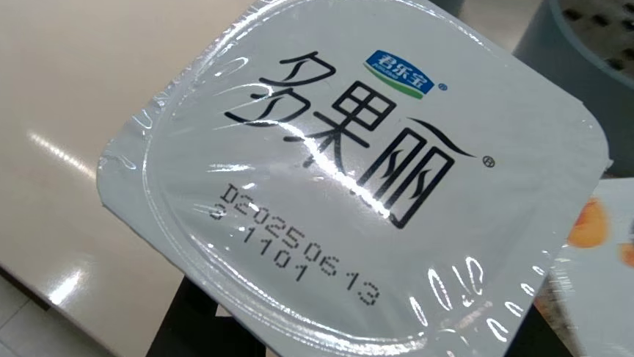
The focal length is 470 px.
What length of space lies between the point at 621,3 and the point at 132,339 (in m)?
0.30

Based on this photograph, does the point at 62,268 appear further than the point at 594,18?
No

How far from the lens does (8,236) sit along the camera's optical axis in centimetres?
21.3

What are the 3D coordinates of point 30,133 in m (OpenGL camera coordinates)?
(-0.153, 0.024, -0.250)

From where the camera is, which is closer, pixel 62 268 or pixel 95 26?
pixel 62 268

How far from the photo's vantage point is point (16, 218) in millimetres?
219

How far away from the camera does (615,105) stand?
234mm

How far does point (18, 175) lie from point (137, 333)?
4.22 inches

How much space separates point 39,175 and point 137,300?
0.09m

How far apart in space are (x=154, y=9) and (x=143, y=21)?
14mm

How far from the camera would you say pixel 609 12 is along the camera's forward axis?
0.882 ft

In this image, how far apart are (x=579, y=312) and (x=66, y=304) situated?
0.636ft

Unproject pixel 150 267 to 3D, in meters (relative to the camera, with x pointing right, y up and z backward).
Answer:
(-0.075, -0.040, -0.211)

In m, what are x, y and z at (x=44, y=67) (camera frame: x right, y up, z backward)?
(-0.161, 0.065, -0.279)

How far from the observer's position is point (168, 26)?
0.31 m

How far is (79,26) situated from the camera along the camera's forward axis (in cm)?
30.3

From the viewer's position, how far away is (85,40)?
11.66 inches

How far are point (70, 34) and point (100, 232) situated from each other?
0.490ft

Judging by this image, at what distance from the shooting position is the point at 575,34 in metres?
0.26

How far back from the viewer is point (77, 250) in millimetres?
212
